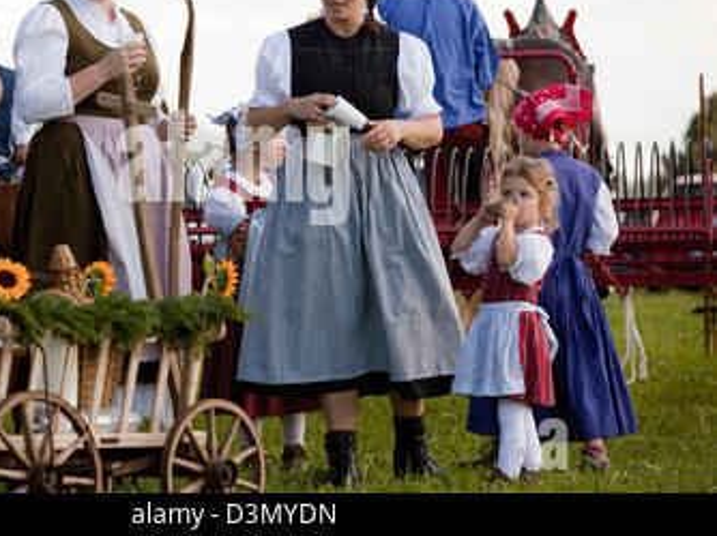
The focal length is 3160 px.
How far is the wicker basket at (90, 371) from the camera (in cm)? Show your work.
Edges: (100, 345), (101, 406)
True span ≈ 16.8 cm
Span in pixels = √((101 − 100)² + (406 − 345)²) = 61 px
Distance from the camera = focal length × true span / span in pixels = 3160 × 16.8 / 61 = 870.3 cm
